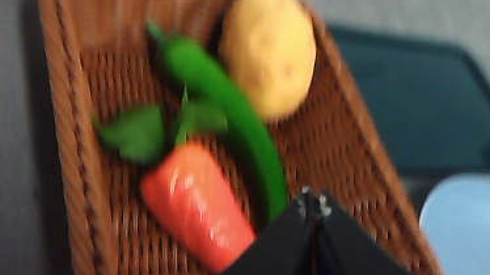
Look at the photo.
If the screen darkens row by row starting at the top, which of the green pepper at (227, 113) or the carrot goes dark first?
the green pepper
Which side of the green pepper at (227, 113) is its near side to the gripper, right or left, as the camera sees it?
right
